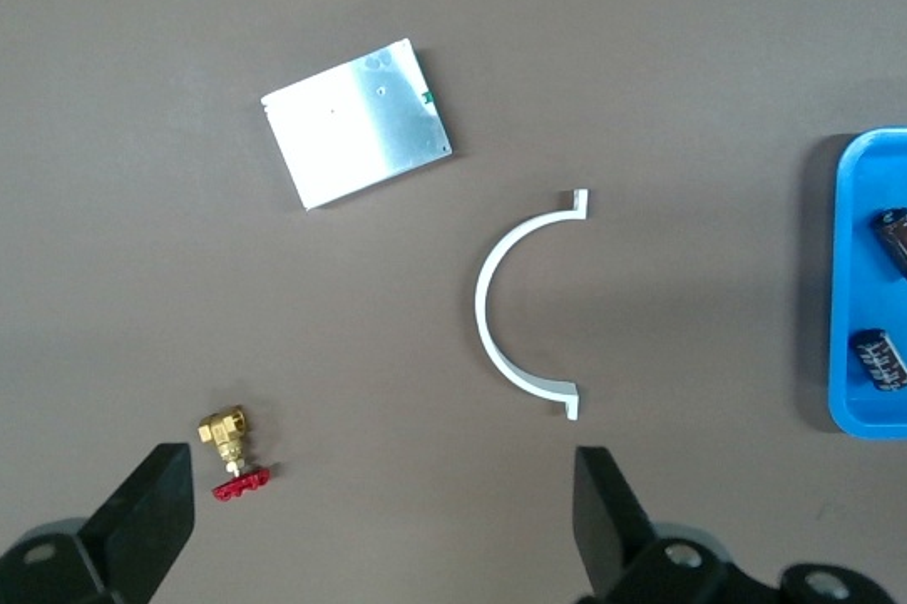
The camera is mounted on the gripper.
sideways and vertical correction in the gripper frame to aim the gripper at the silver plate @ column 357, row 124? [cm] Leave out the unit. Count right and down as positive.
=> -4.4, -12.0
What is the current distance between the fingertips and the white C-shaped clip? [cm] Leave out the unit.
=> 42.2
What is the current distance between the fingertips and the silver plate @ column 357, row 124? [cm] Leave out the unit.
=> 39.5
